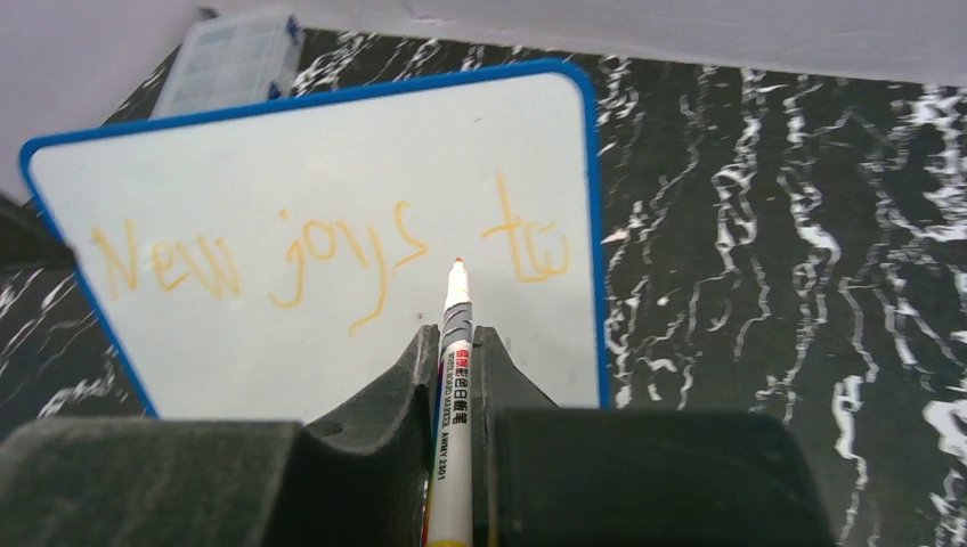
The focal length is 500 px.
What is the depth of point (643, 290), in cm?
36.0
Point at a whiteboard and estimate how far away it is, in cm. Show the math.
Location: (267, 222)
Endpoints: (76, 257), (599, 232)
Apparent size = sqrt((599 - 76)^2 + (257 - 232)^2) = 524 px
Actual size: about 29.1 cm
Distance = focal length * actual size / apparent size = 500 * 29.1 / 524 = 27.8 cm
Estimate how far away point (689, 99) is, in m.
0.442
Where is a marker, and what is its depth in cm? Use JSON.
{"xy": [454, 467], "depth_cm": 9.0}
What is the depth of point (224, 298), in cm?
28.7
